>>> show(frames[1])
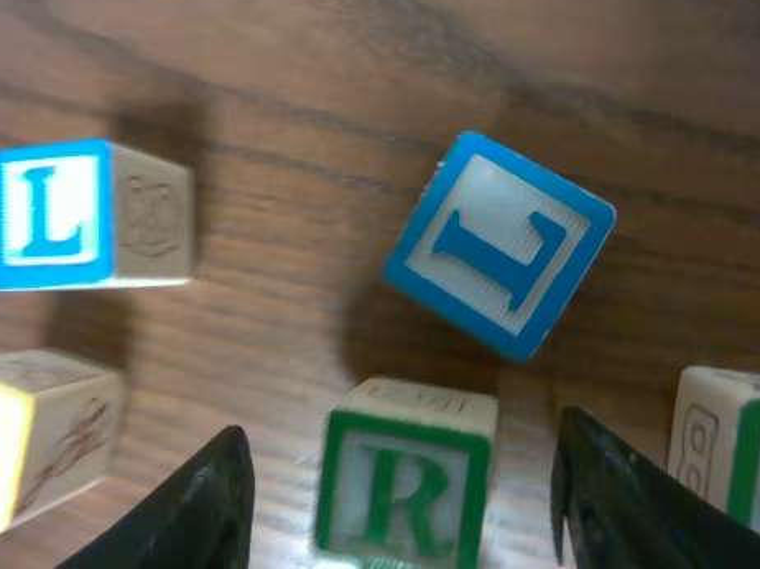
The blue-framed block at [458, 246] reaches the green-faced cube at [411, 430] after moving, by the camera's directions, 0.8cm left, 3.3cm down and 0.1cm forward.
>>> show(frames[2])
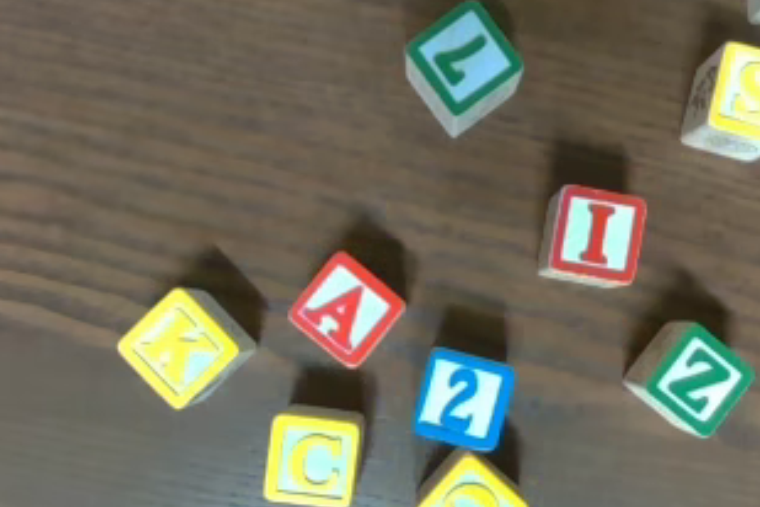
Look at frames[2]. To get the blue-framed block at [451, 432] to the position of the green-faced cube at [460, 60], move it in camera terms 0.3cm right, 12.5cm up and 0.6cm back.
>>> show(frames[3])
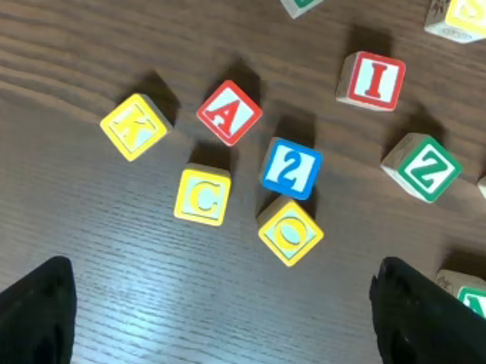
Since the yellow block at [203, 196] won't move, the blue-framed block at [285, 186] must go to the left in the image to meet it.
